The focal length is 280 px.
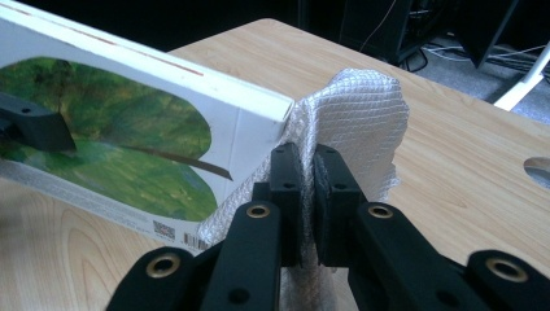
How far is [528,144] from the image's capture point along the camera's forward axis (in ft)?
1.035

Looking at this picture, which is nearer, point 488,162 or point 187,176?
point 187,176

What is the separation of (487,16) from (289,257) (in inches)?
69.98

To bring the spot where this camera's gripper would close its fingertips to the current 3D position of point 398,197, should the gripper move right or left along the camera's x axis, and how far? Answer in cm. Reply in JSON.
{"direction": "right", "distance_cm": 11.2}

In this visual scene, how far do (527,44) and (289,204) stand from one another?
208.2 centimetres

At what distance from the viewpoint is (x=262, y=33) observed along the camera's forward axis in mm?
560

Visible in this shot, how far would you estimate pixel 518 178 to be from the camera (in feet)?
0.929

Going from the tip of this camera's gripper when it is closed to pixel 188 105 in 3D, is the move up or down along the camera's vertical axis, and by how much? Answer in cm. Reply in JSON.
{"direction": "up", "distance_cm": 3.1}

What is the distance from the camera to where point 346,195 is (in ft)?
0.244

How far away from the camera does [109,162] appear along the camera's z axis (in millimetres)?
176

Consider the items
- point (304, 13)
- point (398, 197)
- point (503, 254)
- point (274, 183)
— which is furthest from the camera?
point (304, 13)

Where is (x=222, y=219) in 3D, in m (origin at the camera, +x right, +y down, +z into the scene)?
(-0.025, 0.031, 0.136)

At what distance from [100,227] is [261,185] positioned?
0.235 meters

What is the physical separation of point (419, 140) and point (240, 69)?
28.8 cm

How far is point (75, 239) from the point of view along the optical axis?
25.1 centimetres

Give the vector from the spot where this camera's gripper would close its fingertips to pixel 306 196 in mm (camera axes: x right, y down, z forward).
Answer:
(1, 5, -23)

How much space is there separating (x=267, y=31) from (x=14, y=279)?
526mm

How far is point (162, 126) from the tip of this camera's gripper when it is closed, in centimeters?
7.8

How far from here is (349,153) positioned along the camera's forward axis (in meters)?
0.134

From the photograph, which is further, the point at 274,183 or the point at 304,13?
the point at 304,13

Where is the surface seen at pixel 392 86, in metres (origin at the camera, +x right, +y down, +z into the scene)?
(0.051, -0.030, 0.122)

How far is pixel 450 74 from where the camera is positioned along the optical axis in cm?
156.0

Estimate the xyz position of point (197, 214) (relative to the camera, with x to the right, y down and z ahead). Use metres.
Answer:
(-0.049, 0.037, 0.180)

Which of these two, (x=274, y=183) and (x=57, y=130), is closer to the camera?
(x=274, y=183)

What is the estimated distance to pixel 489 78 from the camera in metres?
1.517

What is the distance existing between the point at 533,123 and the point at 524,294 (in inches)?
15.80

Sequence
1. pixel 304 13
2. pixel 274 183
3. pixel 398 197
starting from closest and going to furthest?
pixel 274 183 < pixel 398 197 < pixel 304 13
